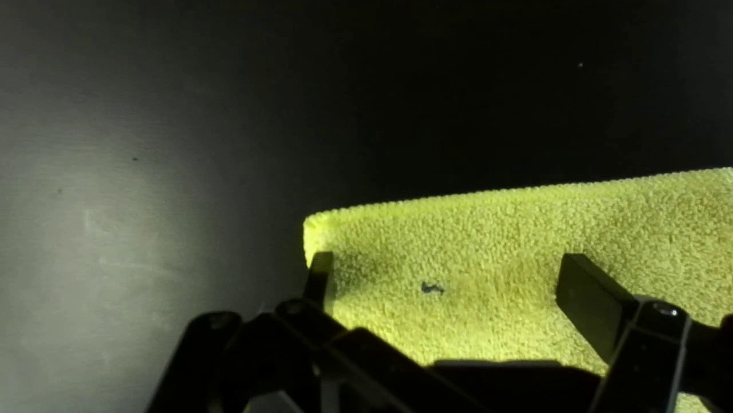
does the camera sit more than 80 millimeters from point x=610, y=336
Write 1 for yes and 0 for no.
1

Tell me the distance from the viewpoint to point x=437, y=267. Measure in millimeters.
roughly 162 millimeters

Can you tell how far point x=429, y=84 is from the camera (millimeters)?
roughly 152 millimeters

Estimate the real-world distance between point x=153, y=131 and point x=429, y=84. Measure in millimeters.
roughly 102 millimeters

